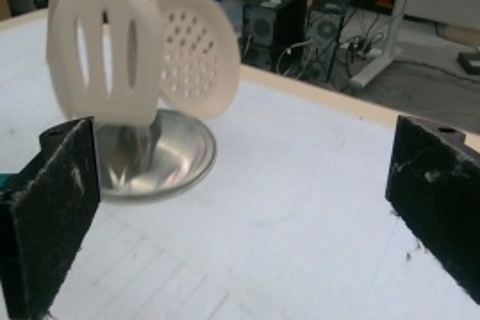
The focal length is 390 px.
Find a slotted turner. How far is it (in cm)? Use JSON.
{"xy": [104, 75], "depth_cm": 26.7}
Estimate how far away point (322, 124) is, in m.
0.42
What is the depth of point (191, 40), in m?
0.30
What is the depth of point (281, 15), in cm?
167.7
